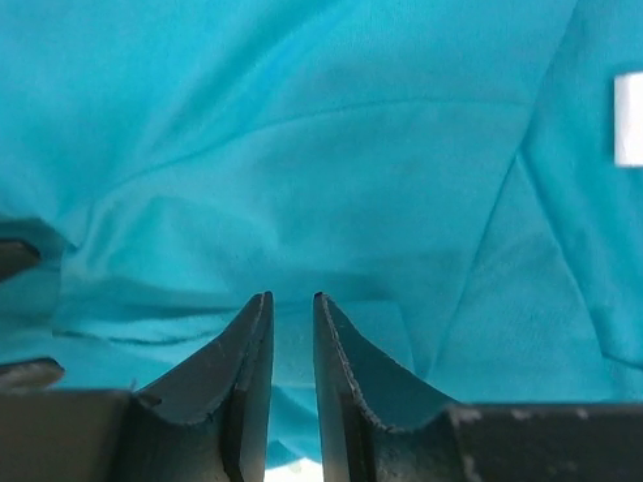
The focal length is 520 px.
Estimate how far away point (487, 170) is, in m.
0.159
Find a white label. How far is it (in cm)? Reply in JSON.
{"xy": [638, 116], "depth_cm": 14.2}
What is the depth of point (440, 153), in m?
0.158
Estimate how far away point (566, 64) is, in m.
0.151
